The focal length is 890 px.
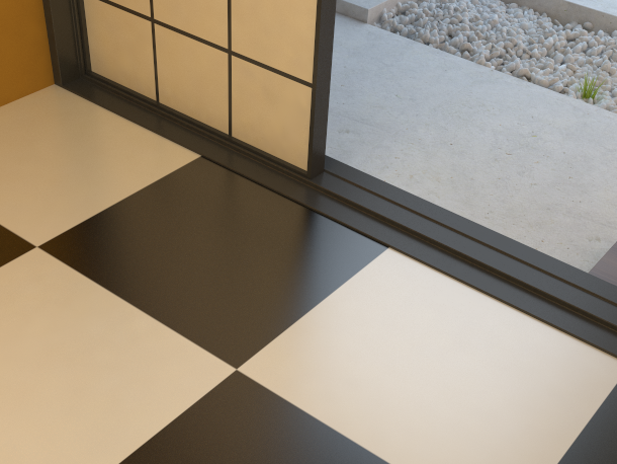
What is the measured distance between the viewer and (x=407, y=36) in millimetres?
3827

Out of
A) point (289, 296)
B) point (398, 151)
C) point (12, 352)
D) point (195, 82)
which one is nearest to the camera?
point (12, 352)

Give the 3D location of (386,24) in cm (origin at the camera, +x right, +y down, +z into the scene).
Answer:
(33, -86, 384)

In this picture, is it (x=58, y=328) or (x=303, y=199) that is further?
(x=303, y=199)

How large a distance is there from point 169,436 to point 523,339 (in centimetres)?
84

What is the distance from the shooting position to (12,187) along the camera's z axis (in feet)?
8.02

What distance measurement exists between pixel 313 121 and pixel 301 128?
7 cm

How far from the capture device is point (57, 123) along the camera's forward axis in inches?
108

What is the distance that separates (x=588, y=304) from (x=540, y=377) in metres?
0.29

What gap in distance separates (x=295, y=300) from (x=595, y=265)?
32.4 inches

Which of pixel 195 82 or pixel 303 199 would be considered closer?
pixel 303 199

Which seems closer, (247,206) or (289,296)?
(289,296)

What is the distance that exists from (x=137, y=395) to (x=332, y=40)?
105 cm

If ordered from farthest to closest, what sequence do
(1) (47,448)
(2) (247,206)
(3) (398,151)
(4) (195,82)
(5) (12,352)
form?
(3) (398,151)
(4) (195,82)
(2) (247,206)
(5) (12,352)
(1) (47,448)

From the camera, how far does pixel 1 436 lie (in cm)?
174

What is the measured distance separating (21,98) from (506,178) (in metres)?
1.55

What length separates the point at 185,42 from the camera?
2.62 metres

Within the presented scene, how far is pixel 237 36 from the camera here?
2.48m

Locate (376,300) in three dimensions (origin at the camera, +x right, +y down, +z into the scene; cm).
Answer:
(16, 16, 214)

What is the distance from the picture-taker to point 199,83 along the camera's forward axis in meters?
2.66

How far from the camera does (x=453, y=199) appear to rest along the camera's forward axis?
276 cm

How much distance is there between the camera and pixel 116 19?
277 centimetres

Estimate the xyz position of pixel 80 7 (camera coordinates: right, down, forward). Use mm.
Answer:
(-702, -685, 2829)
